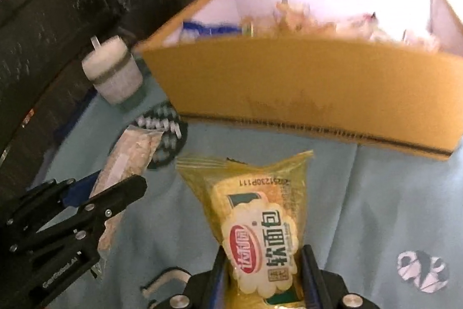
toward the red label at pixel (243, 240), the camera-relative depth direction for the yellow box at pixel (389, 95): closer
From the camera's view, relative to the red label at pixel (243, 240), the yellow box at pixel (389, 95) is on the right.
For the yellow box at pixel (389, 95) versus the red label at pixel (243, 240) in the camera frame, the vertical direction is up.
